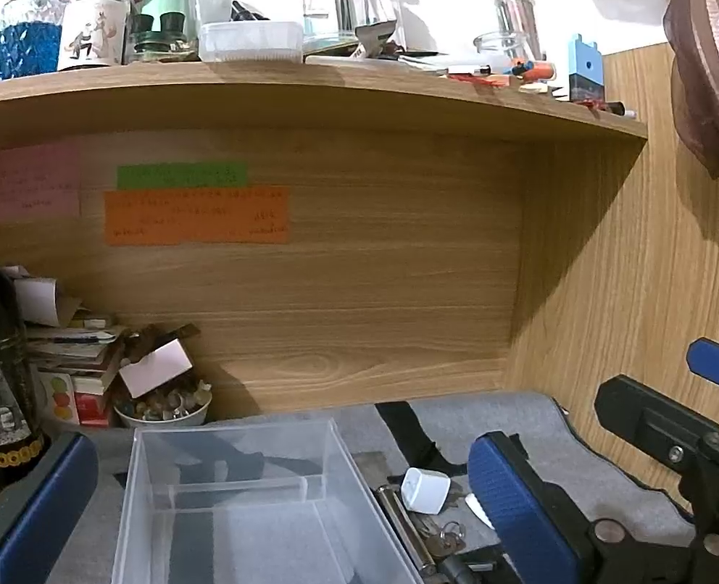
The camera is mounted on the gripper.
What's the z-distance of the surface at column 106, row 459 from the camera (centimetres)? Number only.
35.0

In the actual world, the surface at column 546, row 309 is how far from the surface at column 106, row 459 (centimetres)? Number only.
53.2

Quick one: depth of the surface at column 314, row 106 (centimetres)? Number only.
34.2

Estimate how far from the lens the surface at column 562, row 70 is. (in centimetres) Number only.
40.8

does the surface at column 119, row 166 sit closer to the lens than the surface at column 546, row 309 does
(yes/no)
Yes.

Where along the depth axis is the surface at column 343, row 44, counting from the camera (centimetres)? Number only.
28.8

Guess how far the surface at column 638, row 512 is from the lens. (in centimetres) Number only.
32.5

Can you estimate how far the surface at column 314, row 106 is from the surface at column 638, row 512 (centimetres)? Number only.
46.9

